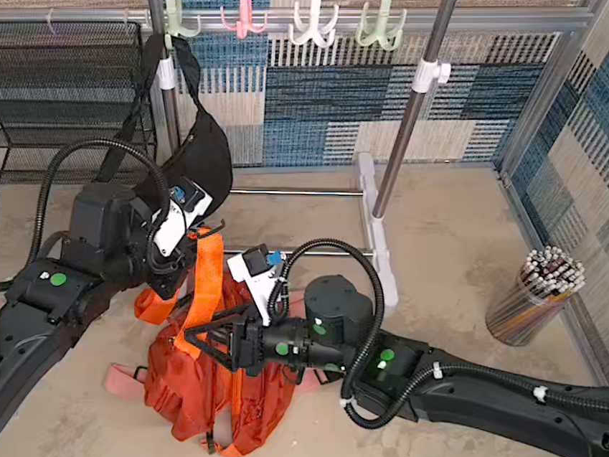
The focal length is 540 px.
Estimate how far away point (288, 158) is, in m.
1.25
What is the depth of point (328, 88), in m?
1.11
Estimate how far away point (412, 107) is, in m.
0.86
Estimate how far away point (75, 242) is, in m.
0.57
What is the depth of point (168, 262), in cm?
66.4
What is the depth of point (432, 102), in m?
1.14
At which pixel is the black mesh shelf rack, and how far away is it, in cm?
(16, 92), 110.5 cm
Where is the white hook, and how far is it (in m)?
(326, 30), 0.779 m
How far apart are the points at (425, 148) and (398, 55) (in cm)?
26.7
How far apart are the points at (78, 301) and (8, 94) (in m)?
0.74
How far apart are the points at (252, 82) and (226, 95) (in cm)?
6.2
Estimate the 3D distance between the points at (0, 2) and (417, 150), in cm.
90.3
